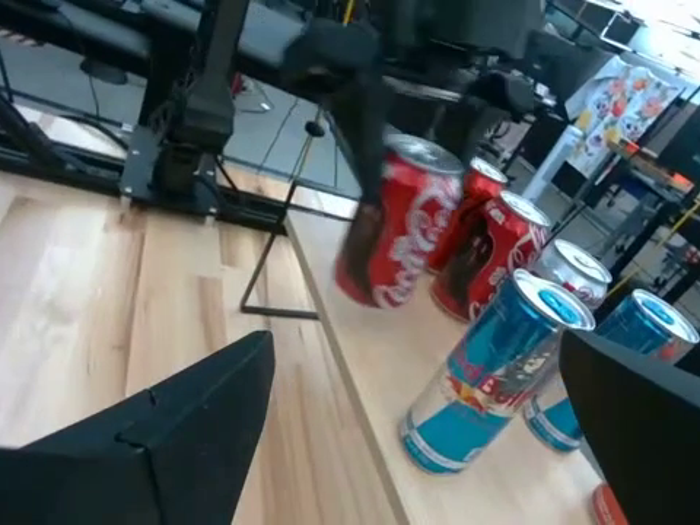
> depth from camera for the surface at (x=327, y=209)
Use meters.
0.843 m
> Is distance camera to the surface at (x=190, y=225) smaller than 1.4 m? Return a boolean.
true
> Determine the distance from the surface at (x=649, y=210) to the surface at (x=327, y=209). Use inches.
130.8 in
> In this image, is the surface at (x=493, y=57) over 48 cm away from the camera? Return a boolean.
false
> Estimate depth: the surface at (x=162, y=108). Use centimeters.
61.5 cm
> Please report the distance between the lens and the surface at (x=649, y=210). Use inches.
129.9 in
